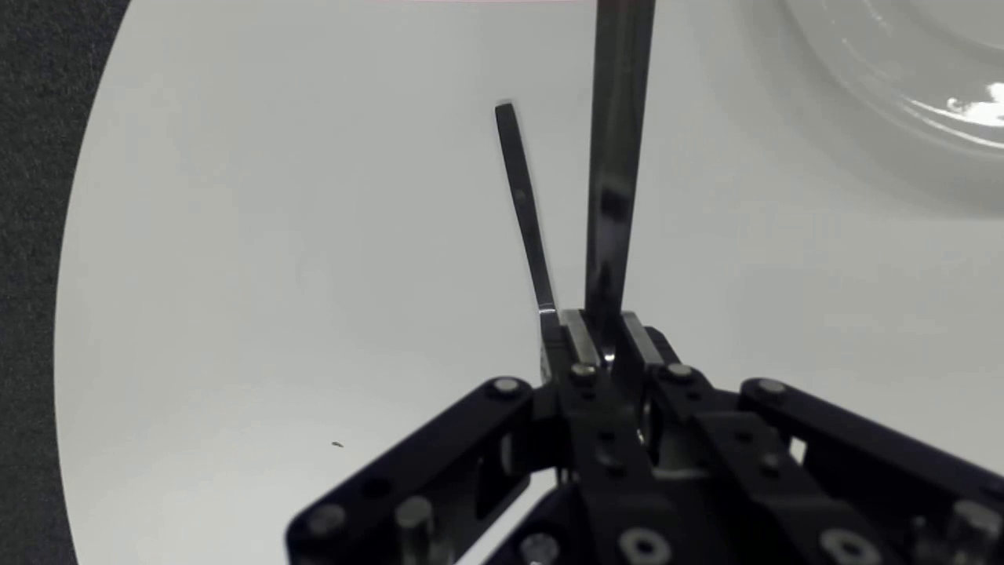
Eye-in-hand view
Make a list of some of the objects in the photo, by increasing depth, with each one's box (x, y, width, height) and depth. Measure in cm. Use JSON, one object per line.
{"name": "white plate", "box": [788, 0, 216, 166], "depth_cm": 23.7}
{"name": "white plate", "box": [55, 0, 949, 565], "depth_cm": 32.9}

